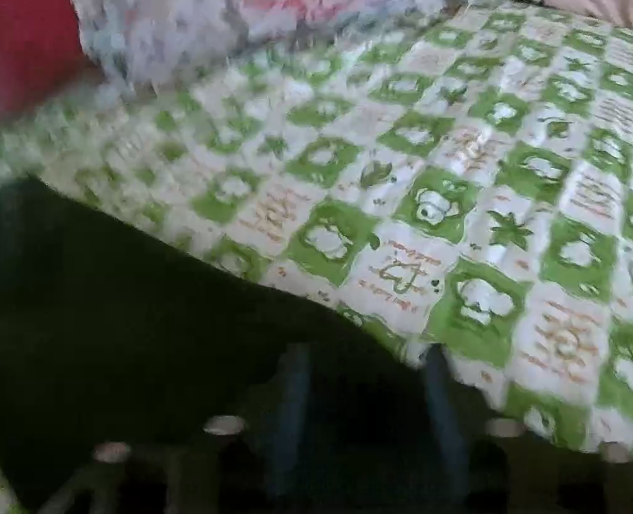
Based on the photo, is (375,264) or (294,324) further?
(375,264)

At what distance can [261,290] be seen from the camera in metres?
0.17

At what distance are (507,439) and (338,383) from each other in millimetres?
69

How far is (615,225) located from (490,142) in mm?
92

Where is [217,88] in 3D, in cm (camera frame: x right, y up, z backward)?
(-9.4, 15.3, -32.5)

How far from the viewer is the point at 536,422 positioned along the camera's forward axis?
12.0cm

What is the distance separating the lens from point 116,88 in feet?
1.21

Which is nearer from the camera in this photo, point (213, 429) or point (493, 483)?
point (493, 483)

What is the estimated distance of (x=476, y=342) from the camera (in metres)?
0.15

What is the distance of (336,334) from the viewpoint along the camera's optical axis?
0.481 feet

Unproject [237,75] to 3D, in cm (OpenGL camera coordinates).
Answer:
(-7.8, 16.9, -33.2)

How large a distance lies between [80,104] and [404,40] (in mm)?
378

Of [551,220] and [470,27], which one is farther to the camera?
[470,27]

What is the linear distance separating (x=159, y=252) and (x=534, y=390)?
185mm

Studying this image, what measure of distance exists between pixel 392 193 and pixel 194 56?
273 mm

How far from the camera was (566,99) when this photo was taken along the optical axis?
224 millimetres

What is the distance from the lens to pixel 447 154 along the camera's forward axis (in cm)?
21.5

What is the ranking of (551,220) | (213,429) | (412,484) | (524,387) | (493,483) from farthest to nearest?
(551,220), (524,387), (412,484), (213,429), (493,483)

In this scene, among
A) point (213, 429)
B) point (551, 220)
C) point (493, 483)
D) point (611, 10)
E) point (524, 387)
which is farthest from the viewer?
point (611, 10)

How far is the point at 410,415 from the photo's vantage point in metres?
0.12

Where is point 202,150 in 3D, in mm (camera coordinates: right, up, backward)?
(-84, 77, -268)

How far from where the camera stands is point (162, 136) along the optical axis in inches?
11.51

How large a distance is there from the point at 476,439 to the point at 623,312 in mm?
124
